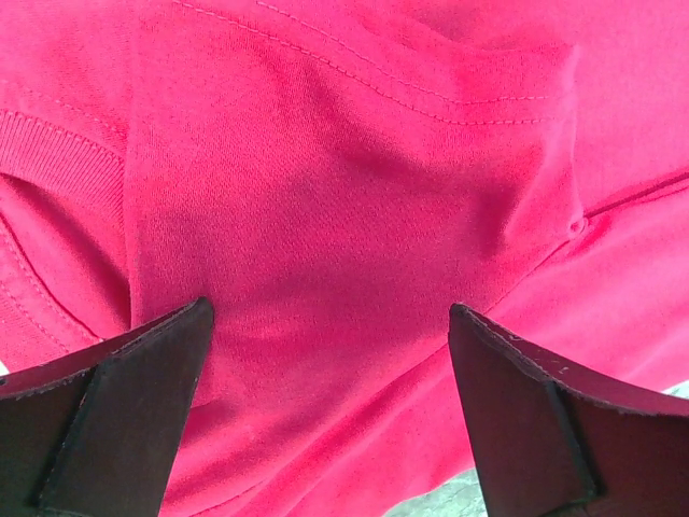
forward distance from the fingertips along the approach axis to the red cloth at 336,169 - 2.9 centimeters
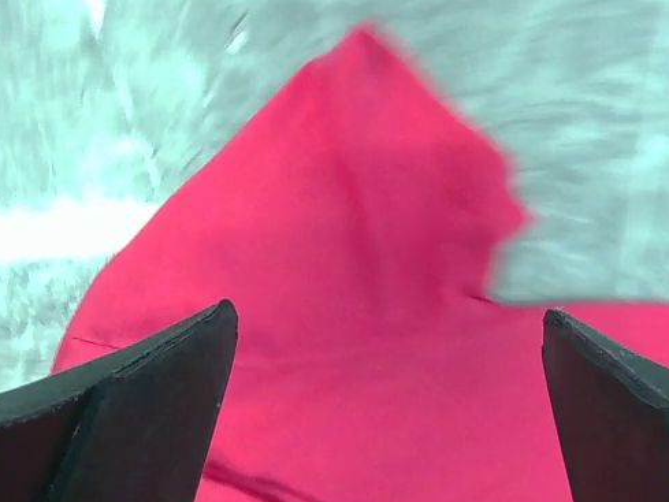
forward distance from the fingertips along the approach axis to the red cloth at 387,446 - 2.0 centimeters
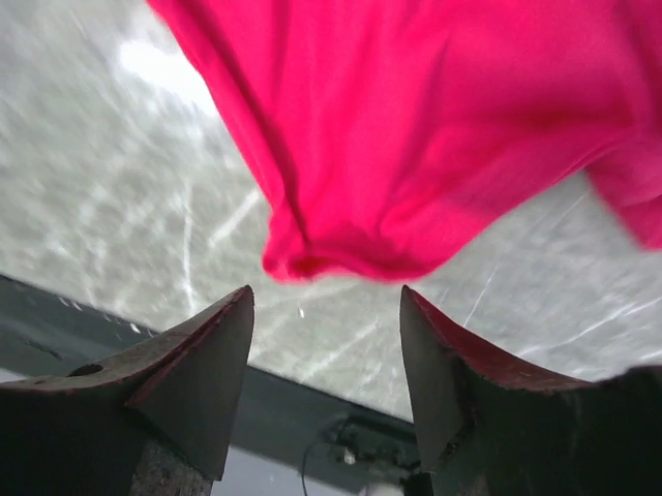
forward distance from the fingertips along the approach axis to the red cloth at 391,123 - 10.9 centimeters
